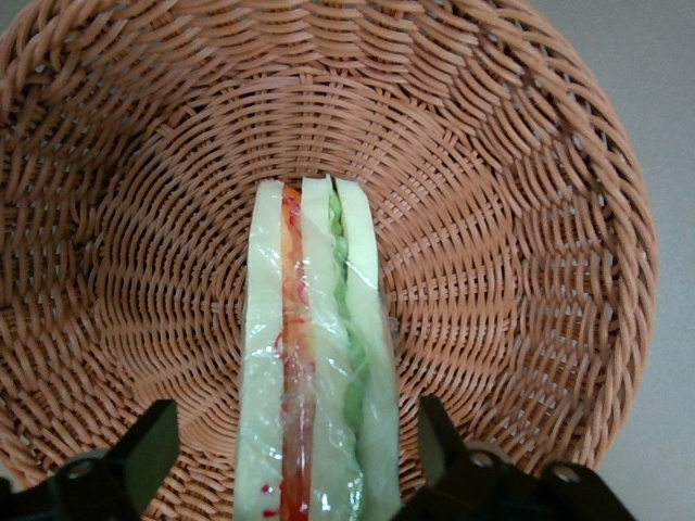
1. How far do you reckon the sandwich at (x=310, y=359) is from the spot at (x=381, y=485)? Answer 'null' if you can't see it.
About 4.2 cm, straight-line.
2. Give me the range from the camera to the spot at (x=485, y=457).
It's roughly 10.6 cm from the lens.
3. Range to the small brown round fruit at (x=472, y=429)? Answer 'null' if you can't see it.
null
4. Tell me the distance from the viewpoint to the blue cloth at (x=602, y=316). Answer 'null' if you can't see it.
null
